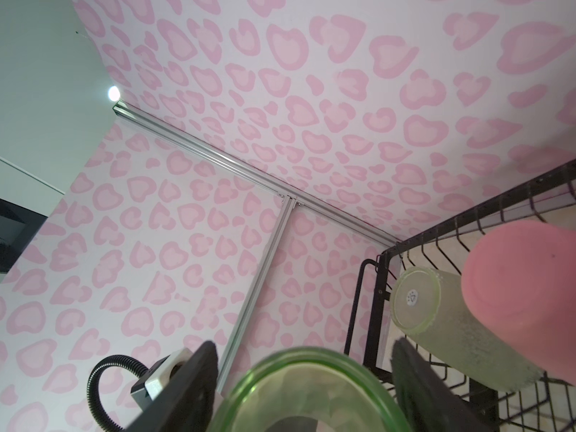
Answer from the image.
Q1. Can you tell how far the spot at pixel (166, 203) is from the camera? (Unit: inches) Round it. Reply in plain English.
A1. The spot at pixel (166, 203) sits about 28 inches away.

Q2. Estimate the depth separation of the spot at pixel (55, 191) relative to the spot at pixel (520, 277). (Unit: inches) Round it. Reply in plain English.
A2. 72 inches farther.

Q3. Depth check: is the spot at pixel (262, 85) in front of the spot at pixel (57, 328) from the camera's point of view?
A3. Yes

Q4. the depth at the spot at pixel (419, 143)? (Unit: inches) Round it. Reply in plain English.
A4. Close to 17 inches.

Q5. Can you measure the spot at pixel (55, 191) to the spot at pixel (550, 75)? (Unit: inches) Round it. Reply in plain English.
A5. The distance is about 104 inches.

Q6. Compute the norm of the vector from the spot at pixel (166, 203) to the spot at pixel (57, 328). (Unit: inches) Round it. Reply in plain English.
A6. About 14 inches, straight-line.

